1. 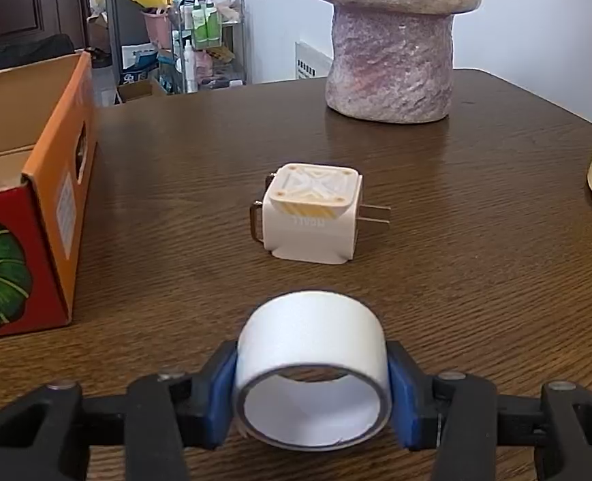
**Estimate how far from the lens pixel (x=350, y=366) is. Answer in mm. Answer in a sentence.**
Pixel (x=350, y=366) is at a depth of 112 millimeters.

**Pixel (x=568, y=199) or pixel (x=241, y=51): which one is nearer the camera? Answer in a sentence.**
Of pixel (x=241, y=51) and pixel (x=568, y=199), the one nearer the lens is pixel (x=568, y=199).

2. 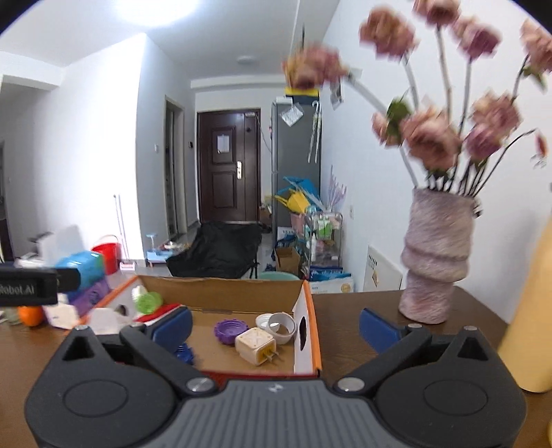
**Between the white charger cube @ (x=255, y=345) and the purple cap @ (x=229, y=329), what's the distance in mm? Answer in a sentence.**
The segment joining the white charger cube @ (x=255, y=345) and the purple cap @ (x=229, y=329) has a length of 72 millimeters.

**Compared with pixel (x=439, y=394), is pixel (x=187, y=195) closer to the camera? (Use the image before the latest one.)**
No

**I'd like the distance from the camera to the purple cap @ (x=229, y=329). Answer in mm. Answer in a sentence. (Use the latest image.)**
The estimated depth of the purple cap @ (x=229, y=329) from the camera is 385 millimeters.

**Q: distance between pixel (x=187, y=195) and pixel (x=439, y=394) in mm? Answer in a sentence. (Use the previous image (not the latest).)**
The vector from pixel (x=187, y=195) to pixel (x=439, y=394) has a length of 232 millimeters.

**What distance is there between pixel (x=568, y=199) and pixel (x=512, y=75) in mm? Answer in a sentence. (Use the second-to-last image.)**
The actual distance between pixel (x=568, y=199) and pixel (x=512, y=75) is close to 379 millimeters.

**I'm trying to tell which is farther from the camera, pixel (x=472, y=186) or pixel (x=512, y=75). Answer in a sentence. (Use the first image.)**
Of the pair pixel (x=472, y=186) and pixel (x=512, y=75), the one farther out is pixel (x=512, y=75).

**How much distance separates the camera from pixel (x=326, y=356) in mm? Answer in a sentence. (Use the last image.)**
Measured from the camera, pixel (x=326, y=356) is 352 millimeters away.

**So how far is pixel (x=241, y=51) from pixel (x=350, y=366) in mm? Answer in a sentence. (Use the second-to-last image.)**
Pixel (x=241, y=51) and pixel (x=350, y=366) sit about 1882 millimeters from each other.

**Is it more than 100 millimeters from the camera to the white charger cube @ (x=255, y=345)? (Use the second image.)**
Yes

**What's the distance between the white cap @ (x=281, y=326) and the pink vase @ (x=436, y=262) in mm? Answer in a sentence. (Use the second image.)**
The distance from the white cap @ (x=281, y=326) to the pink vase @ (x=436, y=262) is 278 millimeters.

